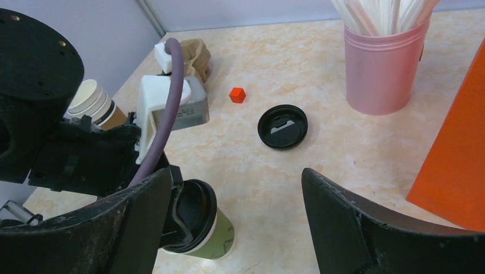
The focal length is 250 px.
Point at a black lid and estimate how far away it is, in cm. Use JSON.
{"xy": [283, 123], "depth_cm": 47.1}
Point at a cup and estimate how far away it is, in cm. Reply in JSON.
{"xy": [381, 57], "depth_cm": 34.2}
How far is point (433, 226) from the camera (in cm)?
6.8
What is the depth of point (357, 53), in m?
0.36
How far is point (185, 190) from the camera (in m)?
0.31
